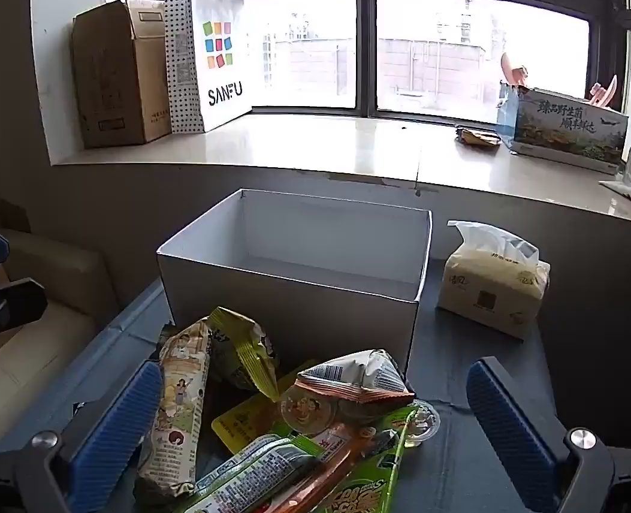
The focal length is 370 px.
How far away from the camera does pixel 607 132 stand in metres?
0.63

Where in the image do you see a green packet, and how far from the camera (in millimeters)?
(234, 494), 227 millimeters

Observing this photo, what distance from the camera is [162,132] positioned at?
2.936ft

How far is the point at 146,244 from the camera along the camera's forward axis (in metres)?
0.81

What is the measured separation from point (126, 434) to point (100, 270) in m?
0.94

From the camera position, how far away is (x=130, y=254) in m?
0.84

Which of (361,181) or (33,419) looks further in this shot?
(361,181)

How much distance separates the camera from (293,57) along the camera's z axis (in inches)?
41.69

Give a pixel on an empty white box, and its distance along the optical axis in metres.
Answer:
(317, 309), 0.351 metres

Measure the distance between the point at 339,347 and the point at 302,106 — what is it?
0.95 meters

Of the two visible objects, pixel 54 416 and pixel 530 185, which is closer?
pixel 54 416

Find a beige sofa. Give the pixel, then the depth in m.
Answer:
(59, 272), 0.843 m

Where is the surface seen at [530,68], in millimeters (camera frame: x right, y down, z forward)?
(635, -555, 850)

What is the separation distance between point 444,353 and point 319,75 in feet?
3.14

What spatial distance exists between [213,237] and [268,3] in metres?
0.91

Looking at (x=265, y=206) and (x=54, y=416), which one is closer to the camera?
(x=54, y=416)

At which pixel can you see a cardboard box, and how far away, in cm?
(115, 75), 75.9 cm

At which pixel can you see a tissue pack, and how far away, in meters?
[493, 290], 0.421 meters

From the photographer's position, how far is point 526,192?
52.8 cm

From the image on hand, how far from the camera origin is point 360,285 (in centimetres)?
53.3

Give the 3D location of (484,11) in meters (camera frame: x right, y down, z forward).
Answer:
(0.490, -0.706, 0.808)

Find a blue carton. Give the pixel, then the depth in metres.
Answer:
(563, 129), 0.673 metres

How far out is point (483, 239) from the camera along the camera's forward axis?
0.45 meters
